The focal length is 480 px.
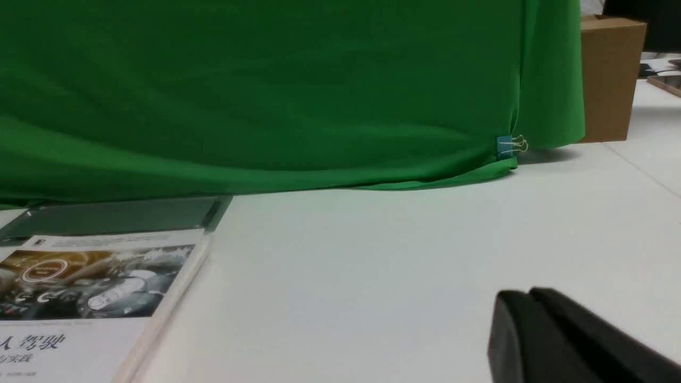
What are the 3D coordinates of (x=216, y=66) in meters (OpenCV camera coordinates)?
(-0.165, -0.165, 0.597)

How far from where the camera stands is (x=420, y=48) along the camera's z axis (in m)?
0.569

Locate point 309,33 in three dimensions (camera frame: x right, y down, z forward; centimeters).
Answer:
(-4.8, -19.6, 56.8)

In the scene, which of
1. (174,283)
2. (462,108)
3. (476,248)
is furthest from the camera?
(462,108)

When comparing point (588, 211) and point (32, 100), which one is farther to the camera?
point (32, 100)

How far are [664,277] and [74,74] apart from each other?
0.684 m

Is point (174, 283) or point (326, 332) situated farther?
point (174, 283)

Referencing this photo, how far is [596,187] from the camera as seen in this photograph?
575mm

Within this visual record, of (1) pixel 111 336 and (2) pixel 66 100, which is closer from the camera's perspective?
(1) pixel 111 336

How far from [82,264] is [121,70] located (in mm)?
269

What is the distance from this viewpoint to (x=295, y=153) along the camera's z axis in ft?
2.116

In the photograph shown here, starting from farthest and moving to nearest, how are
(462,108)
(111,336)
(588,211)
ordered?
(462,108) → (588,211) → (111,336)

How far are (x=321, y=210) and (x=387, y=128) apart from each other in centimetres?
13.7

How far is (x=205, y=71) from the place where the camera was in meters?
0.600

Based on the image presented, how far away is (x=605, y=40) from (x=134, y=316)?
628 millimetres

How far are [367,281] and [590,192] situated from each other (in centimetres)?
29.8

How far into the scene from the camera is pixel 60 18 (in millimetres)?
577

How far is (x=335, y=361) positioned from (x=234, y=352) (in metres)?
0.080

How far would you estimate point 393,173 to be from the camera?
24.95 inches

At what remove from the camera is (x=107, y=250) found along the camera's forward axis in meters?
0.481

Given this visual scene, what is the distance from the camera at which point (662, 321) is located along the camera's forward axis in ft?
1.182

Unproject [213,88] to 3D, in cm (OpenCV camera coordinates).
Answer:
(-17.3, -14.1, 61.1)

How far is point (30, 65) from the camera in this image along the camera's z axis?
2.002 ft
